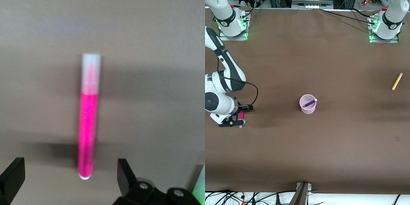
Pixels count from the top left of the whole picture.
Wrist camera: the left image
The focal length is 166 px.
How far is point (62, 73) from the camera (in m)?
0.158
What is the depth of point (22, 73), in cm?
15.8
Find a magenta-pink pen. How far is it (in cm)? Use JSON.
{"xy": [87, 116], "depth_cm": 15.9}
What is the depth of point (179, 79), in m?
0.159
